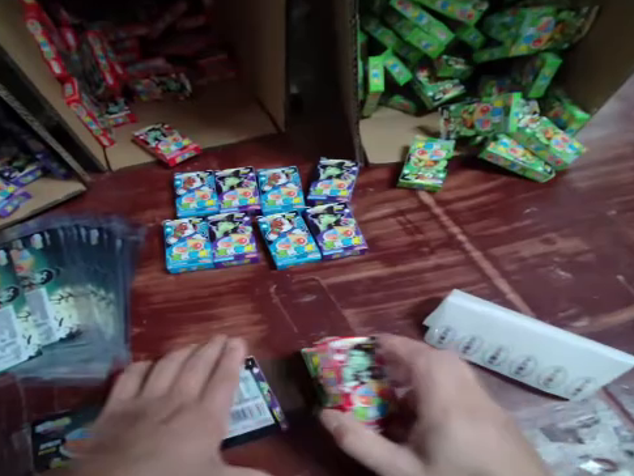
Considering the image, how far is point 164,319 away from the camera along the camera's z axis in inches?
14.95

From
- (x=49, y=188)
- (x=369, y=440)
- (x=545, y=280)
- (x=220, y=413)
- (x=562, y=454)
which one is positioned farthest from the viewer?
(x=49, y=188)

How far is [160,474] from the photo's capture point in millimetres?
200

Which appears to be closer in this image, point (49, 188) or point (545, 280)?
point (545, 280)

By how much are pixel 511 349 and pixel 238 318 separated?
0.237 m

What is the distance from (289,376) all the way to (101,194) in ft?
1.182

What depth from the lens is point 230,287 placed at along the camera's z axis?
405 millimetres

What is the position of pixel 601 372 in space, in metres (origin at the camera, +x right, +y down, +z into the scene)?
(0.216, 0.136, 0.315)

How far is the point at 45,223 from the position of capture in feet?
1.520

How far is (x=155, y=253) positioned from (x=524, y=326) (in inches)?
14.14

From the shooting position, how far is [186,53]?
641 mm

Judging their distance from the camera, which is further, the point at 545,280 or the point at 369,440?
the point at 545,280

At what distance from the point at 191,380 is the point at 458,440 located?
0.580 ft

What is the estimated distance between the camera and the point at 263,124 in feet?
1.919

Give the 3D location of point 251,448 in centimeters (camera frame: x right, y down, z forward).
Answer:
(-5.2, 22.0, 28.9)

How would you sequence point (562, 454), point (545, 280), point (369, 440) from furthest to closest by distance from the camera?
point (545, 280) → point (562, 454) → point (369, 440)

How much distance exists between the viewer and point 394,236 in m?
0.455

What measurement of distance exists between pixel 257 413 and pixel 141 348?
139mm

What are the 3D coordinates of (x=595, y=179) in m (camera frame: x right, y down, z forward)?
(0.305, -0.080, 0.523)

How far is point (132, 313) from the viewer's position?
15.14 inches

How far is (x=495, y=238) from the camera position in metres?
0.457

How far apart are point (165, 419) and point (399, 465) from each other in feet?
0.477

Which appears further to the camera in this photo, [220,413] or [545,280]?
[545,280]
